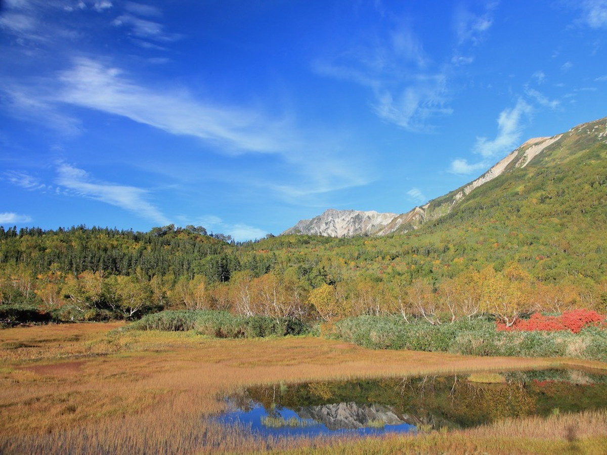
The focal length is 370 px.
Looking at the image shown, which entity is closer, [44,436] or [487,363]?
[44,436]

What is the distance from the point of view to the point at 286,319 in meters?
65.9

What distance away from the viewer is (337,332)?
58438 mm

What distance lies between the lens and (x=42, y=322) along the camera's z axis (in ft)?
249

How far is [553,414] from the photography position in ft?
54.7

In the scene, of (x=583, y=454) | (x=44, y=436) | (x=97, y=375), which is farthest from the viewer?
(x=97, y=375)

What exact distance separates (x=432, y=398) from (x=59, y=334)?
56.7 m

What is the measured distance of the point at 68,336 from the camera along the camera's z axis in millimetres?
53156

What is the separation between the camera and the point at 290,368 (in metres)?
30.5

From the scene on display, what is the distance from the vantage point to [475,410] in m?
18.3

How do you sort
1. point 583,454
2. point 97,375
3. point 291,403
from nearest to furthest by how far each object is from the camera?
point 583,454, point 291,403, point 97,375

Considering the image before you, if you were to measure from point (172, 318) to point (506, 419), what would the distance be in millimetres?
66154

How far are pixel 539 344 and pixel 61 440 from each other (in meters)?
38.5

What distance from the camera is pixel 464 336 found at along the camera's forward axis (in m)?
38.8

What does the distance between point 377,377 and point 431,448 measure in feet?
48.9

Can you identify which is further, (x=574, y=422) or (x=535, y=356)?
(x=535, y=356)

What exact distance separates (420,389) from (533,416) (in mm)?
7764

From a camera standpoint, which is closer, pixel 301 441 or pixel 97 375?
pixel 301 441

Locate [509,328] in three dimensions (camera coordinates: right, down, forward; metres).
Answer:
(25.09, 12.34, 44.56)

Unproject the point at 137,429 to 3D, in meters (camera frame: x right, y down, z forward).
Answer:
(-6.59, 8.04, 14.53)

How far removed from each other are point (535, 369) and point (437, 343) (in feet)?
42.6

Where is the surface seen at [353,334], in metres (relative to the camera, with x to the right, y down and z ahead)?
(7.19, 15.28, 52.28)

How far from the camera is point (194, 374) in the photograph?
27.4 meters
